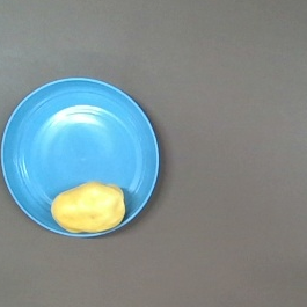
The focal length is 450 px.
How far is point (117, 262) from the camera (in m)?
0.61
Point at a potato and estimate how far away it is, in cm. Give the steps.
Position in the image: (88, 208)
Opposite edges: (51, 207), (125, 207)
Apparent span = 125 - 51 = 74 px
Actual span ≈ 9.0 cm
Depth = focal length × actual span / apparent span = 450 × 9.0 / 74 = 54.7 cm
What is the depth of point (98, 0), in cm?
55.7
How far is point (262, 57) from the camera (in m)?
0.57
